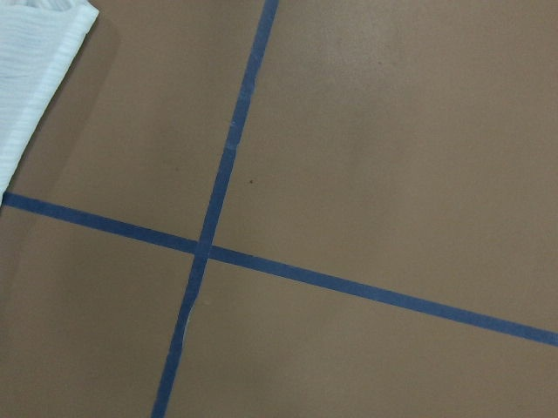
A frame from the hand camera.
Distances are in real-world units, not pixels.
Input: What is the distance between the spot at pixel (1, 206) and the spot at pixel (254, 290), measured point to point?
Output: 19.0 centimetres
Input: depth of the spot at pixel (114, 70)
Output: 29.1 centimetres
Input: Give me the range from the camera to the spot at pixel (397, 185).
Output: 30.0 centimetres
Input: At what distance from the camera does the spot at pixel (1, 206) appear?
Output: 28.6 centimetres
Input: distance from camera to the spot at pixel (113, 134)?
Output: 29.1 centimetres
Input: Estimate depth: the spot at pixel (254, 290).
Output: 29.5 centimetres
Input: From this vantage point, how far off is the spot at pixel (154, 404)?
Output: 29.1 centimetres
